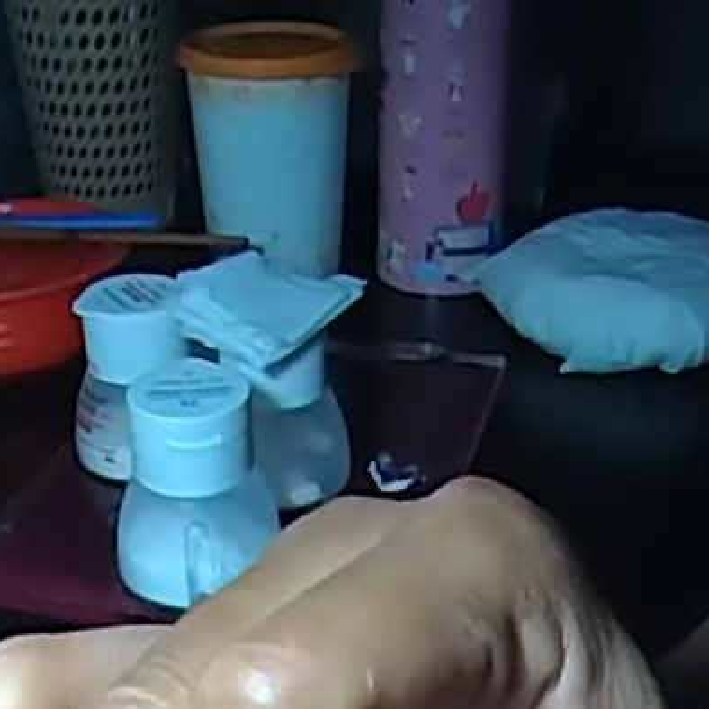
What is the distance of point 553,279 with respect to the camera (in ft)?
1.810

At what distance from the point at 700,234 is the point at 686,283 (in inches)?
1.88

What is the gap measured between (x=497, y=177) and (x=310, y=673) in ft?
1.545

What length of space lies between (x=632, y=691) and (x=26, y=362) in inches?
15.45

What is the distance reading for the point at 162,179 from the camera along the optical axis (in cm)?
68.5

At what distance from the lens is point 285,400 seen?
0.421 m

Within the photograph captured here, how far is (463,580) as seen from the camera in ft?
0.530

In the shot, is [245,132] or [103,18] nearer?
[245,132]

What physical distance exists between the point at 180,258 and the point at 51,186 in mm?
167

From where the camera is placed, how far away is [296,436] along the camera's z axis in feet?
1.494

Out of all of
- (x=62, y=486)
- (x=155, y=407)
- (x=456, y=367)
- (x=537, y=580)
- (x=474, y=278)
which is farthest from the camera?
(x=474, y=278)

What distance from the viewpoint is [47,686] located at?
166 millimetres

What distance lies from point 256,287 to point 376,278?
0.205 metres

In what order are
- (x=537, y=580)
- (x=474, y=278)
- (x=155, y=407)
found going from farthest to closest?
(x=474, y=278), (x=155, y=407), (x=537, y=580)

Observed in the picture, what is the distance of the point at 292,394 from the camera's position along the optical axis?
420 mm

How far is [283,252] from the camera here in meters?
0.573

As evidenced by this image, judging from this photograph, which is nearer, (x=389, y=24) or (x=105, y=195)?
(x=389, y=24)

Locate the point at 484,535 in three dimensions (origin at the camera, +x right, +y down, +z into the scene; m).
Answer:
(0.017, 0.024, 0.168)

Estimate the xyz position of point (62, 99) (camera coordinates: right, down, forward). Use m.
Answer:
(-0.146, -0.127, 0.645)

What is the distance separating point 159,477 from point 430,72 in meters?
0.268

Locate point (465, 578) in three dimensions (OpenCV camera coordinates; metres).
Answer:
(0.014, 0.028, 0.162)

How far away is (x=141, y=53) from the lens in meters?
0.645

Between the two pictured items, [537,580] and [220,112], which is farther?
[220,112]
